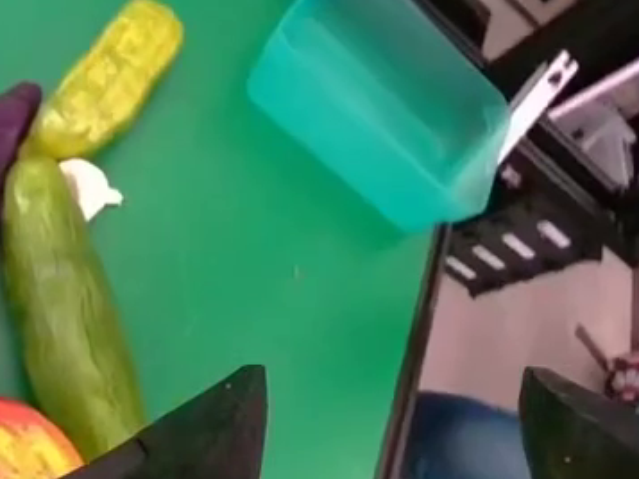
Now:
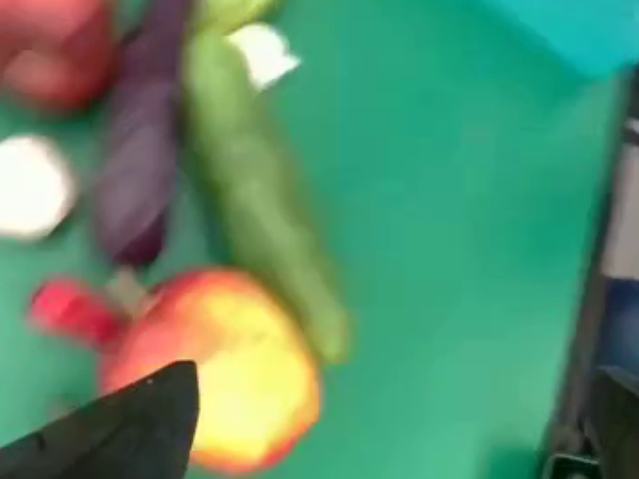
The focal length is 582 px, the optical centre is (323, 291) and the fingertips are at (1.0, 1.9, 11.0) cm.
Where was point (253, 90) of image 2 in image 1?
[78, 216]
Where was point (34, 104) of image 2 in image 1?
out of view
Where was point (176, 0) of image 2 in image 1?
[11, 124]
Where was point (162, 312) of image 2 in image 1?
out of view
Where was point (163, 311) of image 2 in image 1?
out of view
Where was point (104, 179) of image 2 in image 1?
out of view
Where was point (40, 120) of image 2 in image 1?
out of view
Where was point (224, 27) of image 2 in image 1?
[56, 155]
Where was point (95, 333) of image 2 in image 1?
out of view
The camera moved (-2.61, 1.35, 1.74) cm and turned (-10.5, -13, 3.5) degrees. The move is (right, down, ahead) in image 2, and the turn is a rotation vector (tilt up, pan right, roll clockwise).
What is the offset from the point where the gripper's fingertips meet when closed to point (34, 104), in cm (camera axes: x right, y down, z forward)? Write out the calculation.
In image 1: out of view, so can't triangulate
Estimated depth ≈ 25.1 cm
Right of the camera ≈ -12.6 cm
Down from the camera ≈ -8.2 cm
From the fingertips = (right, down, depth) − fingertips = (-12.6, -8.2, 25.1) − (1.0, 1.9, 11.0) = (-13.6, -10.1, 14.1) cm
If I closed now, would that point be between the fingertips? no
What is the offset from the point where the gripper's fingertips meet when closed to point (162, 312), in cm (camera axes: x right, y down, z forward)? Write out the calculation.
In image 1: out of view, so can't triangulate
Estimated depth ≈ 22.1 cm
Right of the camera = (x − centre x) × depth ÷ focal length = (162 − 323) × 22.1 ÷ 582 = -6.1 cm
Down from the camera = (y − centre y) × depth ÷ focal length = (312 − 291) × 22.1 ÷ 582 = 0.8 cm
From the fingertips = (right, down, depth) − fingertips = (-6.1, 0.8, 22.1) − (1.0, 1.9, 11.0) = (-7.1, -1.1, 11.1) cm
If I closed now, would that point be between the fingertips? no
